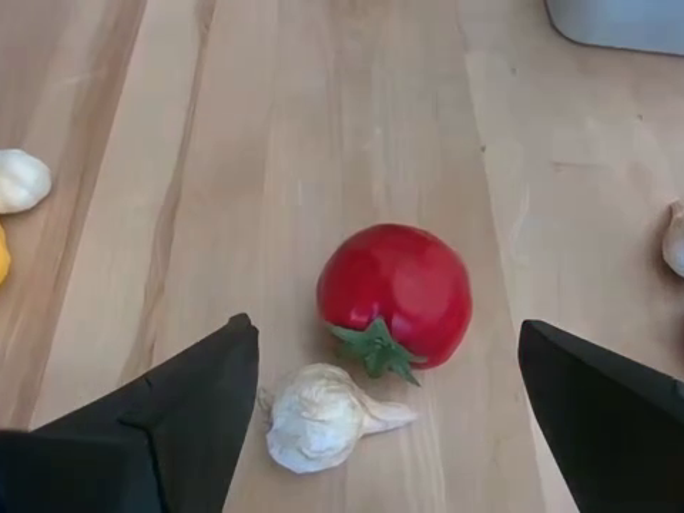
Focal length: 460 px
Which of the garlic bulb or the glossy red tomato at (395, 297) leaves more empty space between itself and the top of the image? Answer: the garlic bulb
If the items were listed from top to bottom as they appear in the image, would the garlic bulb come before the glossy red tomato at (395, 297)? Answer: no
